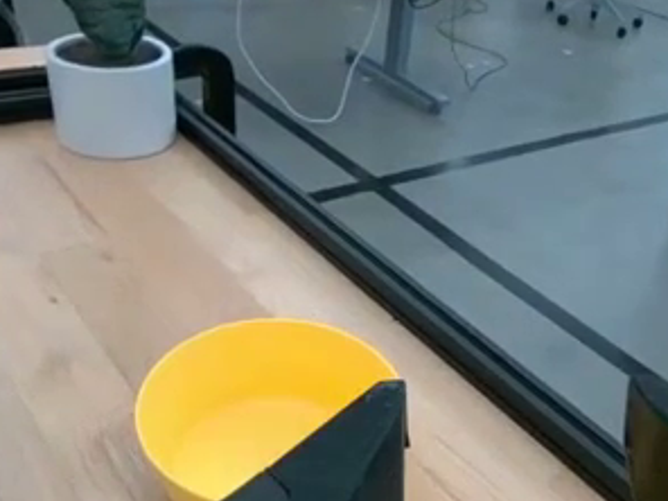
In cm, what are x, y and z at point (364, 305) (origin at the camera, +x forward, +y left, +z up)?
(47.7, -2.1, -3.6)

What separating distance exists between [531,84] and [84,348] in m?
3.604

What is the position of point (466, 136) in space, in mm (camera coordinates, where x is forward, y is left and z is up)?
(3074, -567, 484)

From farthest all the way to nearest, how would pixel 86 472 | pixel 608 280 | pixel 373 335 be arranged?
1. pixel 608 280
2. pixel 373 335
3. pixel 86 472

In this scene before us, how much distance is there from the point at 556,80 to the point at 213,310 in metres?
3.710

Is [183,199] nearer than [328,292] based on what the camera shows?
No

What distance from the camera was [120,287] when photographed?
0.478 meters

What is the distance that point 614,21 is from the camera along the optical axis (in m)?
4.988

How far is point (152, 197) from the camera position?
1.894 ft

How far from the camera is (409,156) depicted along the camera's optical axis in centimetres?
285.2

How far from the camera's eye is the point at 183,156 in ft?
2.099

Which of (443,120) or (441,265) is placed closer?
(441,265)

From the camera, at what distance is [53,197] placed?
0.569m

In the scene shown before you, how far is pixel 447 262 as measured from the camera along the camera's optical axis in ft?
7.244

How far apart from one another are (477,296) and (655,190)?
3.846 ft

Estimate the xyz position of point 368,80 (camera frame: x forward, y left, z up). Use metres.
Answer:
(3.549, -0.180, 0.817)

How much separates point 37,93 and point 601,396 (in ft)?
4.836

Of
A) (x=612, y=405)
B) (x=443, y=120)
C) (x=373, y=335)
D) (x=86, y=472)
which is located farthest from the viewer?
(x=443, y=120)

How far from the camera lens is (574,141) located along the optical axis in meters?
3.117

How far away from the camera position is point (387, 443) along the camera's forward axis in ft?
0.274

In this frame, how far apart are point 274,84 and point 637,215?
5.615 feet

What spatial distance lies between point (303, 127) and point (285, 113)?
16.0 centimetres

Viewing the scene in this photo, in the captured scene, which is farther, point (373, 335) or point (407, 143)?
point (407, 143)
